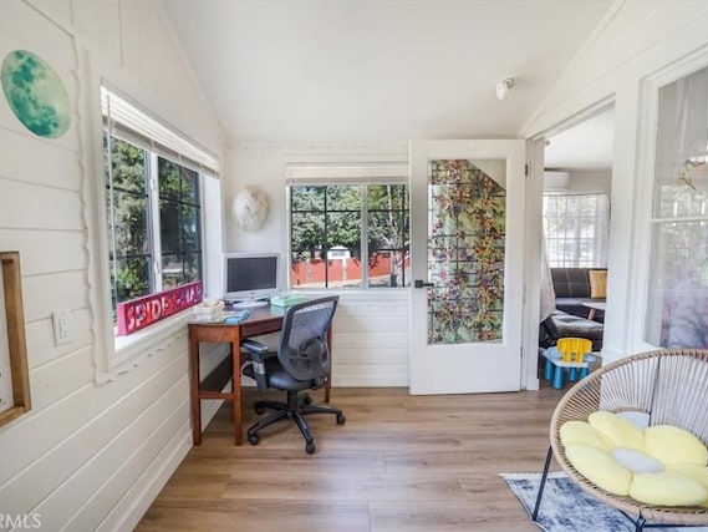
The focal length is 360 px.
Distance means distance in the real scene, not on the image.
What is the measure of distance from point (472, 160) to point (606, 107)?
0.92 m

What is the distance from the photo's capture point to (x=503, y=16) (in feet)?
6.52

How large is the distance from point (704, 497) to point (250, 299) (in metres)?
2.49

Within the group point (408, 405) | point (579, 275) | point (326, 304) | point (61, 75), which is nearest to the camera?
point (61, 75)

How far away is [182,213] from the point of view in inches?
97.8

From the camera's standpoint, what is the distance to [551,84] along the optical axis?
2496 millimetres

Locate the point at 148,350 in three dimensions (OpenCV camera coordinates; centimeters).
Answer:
(-99, 41, 170)

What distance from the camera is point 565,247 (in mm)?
5367

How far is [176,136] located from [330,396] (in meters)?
2.15

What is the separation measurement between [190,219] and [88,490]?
1788 millimetres

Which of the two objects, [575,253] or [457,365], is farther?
[575,253]

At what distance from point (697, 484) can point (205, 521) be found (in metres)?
1.86

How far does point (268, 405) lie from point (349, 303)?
1042mm

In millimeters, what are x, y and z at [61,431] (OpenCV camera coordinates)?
(-977, 552, 1163)

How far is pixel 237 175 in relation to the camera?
9.90ft

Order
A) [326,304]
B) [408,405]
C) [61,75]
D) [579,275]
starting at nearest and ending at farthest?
[61,75], [326,304], [408,405], [579,275]

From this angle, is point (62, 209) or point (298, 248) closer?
point (62, 209)

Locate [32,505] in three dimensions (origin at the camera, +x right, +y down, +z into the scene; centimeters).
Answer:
(-97, 72, 105)

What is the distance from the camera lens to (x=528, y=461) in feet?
6.91

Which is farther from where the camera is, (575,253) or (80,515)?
(575,253)

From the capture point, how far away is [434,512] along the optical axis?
170 centimetres

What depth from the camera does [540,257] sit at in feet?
9.79

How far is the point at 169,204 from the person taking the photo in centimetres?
230
